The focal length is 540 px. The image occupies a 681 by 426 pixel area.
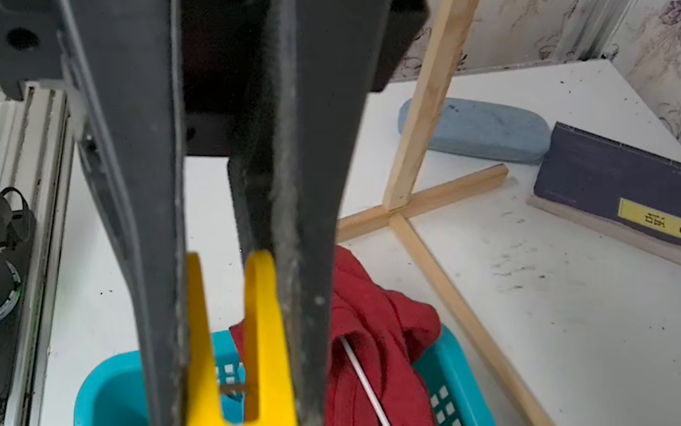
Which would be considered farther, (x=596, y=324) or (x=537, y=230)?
(x=537, y=230)

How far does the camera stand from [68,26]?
8.0 centimetres

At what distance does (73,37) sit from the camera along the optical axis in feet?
0.263

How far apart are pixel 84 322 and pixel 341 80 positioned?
460 mm

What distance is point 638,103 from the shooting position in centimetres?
75.7

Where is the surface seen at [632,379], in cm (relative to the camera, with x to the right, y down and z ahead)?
(23.6, 13.1, 53.0)

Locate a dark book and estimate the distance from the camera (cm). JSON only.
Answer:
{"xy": [644, 199], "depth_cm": 64.2}

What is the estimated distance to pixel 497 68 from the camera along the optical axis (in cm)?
86.4

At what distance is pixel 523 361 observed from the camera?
522 mm

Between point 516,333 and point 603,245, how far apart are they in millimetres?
144

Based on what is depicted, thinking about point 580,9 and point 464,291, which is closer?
point 464,291

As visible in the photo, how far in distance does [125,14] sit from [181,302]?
46mm

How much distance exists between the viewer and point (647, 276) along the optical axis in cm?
59.9

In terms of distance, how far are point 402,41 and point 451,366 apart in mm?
305

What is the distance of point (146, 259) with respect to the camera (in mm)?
82

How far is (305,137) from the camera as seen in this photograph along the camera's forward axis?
3.62 inches

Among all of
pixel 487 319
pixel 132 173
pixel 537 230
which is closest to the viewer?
pixel 132 173

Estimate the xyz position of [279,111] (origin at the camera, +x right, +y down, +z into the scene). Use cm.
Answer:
(-1.1, -1.7, 9.3)
